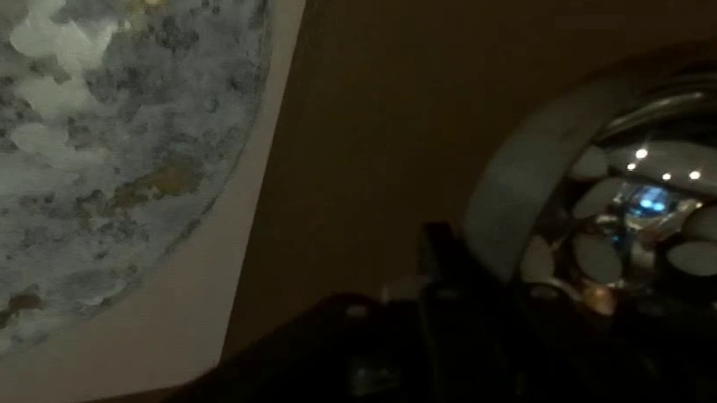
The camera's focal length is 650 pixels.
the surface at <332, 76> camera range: 456 mm.
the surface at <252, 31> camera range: 407 mm.
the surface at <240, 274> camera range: 547 mm.
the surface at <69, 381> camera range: 543 mm.
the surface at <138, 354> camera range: 558 mm.
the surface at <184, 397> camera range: 95 mm.
